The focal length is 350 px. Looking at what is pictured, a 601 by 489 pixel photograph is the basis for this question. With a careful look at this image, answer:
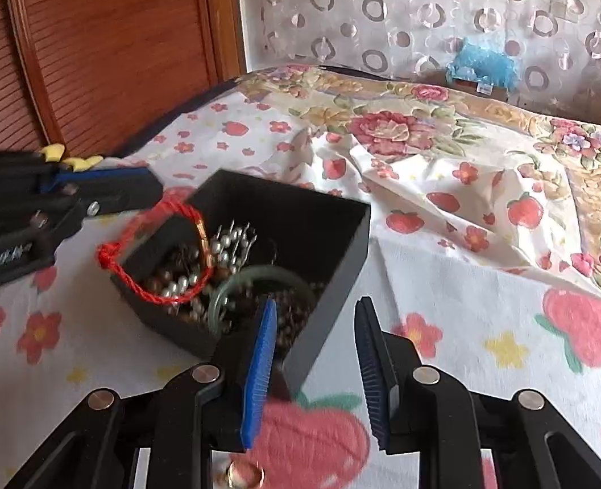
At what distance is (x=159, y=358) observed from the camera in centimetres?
21.7

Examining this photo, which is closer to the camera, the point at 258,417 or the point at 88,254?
the point at 258,417

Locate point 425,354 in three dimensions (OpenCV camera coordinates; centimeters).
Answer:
(7.9, 7.1, 20.6)

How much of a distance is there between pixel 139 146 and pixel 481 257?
2.866 ft

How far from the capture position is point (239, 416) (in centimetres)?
7.1

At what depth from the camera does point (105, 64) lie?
796mm

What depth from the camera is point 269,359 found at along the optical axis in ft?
0.323

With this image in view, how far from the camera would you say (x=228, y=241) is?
0.253 meters

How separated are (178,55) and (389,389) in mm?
1256

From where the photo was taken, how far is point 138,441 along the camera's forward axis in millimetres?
63

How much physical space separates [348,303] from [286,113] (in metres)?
0.941

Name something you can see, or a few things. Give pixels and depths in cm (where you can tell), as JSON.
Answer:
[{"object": "black jewelry box", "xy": [318, 231], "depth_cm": 24.9}, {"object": "slatted wooden wardrobe door", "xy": [107, 9], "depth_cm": 71.2}, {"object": "red cord bracelet", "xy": [158, 257]}, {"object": "bed", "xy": [517, 294], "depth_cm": 22.7}]

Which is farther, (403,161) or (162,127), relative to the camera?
(162,127)

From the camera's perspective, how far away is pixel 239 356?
8.9 cm

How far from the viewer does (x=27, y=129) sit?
0.666m

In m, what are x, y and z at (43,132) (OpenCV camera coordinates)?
(-0.690, -0.280, 0.712)

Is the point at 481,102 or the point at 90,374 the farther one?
the point at 481,102

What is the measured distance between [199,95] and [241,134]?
0.356 m
